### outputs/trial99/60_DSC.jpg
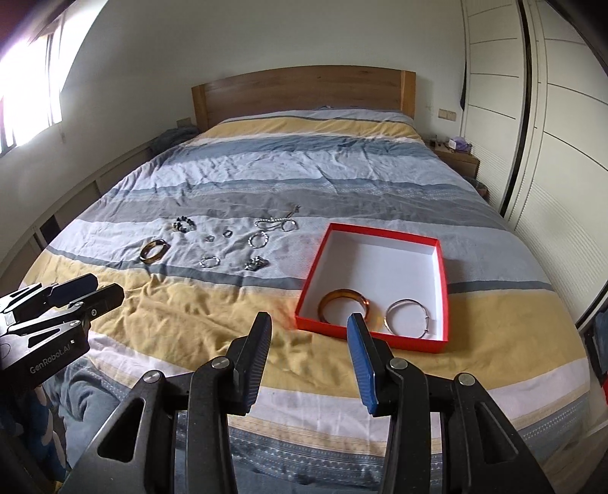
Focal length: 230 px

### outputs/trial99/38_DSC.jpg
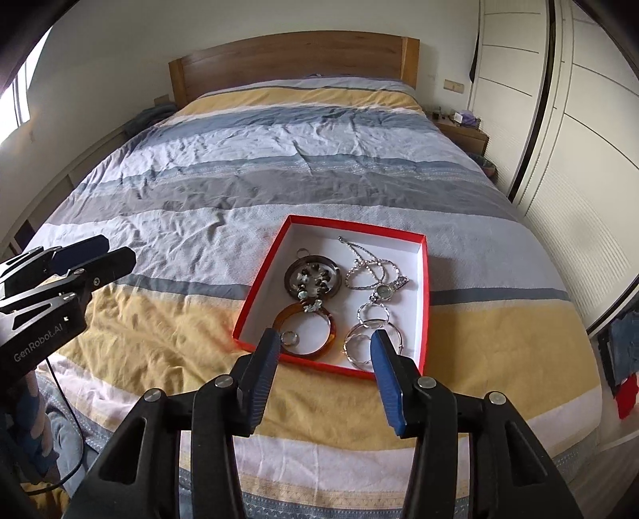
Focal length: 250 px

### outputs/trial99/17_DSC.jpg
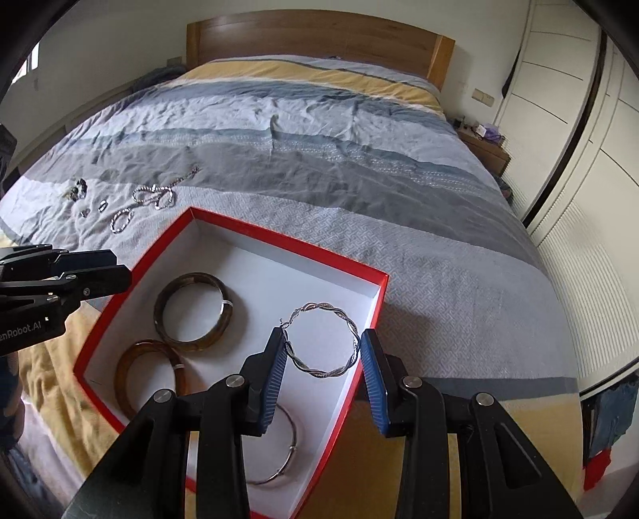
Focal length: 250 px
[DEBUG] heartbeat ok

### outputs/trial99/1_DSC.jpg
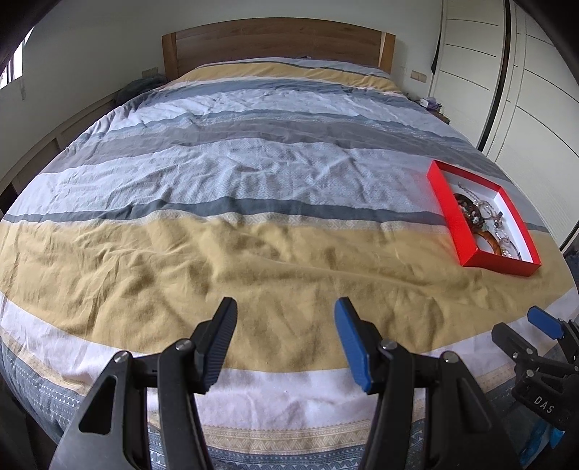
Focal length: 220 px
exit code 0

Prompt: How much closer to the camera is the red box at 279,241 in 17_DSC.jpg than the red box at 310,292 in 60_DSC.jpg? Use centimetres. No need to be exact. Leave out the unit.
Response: 14

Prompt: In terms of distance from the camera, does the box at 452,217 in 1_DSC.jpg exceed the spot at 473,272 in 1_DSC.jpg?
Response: yes

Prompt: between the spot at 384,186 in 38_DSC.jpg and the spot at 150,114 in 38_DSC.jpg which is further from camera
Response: spot at 150,114 in 38_DSC.jpg

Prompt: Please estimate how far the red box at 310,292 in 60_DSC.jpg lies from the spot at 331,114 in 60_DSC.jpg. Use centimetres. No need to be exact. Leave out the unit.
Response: 144

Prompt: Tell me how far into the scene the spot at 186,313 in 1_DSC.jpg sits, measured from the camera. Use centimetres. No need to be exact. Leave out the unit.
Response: 17

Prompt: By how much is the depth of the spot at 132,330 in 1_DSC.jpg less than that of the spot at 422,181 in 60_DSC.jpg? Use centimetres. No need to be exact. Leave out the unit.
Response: 54

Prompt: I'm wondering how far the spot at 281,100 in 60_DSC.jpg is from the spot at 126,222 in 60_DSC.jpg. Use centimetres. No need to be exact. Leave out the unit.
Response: 153

